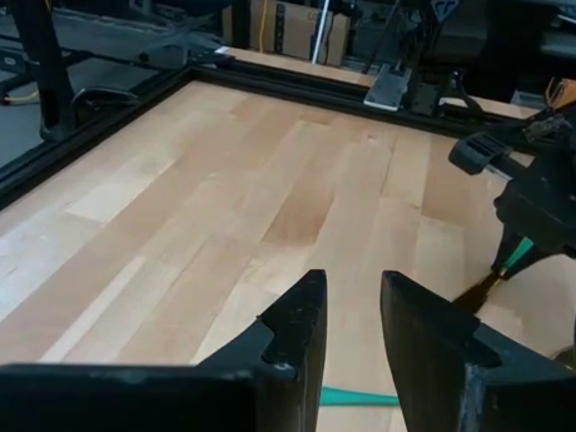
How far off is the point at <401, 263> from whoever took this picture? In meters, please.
0.370 m or so.
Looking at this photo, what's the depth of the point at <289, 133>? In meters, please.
Its depth is about 0.549 m.
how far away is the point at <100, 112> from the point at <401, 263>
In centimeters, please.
Just about 41.1 cm.
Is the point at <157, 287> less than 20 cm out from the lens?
no
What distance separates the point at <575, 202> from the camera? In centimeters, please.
It's about 26.0 cm away.
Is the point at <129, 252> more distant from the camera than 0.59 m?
no
